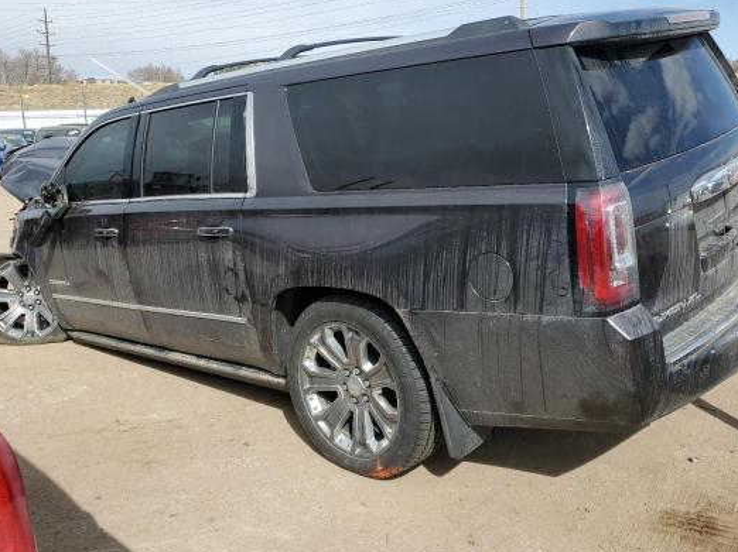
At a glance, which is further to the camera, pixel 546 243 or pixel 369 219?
pixel 369 219

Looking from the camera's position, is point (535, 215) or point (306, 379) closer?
point (535, 215)

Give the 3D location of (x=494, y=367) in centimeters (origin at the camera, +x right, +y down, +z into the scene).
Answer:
(47, 35, 274)

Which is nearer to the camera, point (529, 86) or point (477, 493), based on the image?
point (529, 86)

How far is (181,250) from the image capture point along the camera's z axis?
12.8ft

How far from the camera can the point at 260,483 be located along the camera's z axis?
3.34 meters

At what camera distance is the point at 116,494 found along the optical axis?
330cm

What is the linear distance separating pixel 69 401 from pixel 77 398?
5 centimetres

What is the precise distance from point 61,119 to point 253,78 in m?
59.3

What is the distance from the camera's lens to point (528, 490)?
316 centimetres

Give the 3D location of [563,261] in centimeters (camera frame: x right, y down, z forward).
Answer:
(67, -5, 250)

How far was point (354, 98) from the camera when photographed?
3.14 m

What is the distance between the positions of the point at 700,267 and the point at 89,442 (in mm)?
3107

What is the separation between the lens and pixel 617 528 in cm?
284

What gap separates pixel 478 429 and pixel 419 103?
4.47ft

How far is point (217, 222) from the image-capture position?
3.64m

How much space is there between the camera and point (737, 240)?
10.5 ft

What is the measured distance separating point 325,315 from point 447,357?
0.67 metres

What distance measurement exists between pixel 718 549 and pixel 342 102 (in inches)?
91.8

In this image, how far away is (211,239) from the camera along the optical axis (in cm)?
368

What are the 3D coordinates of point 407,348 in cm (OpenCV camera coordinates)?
(16, 30, 302)
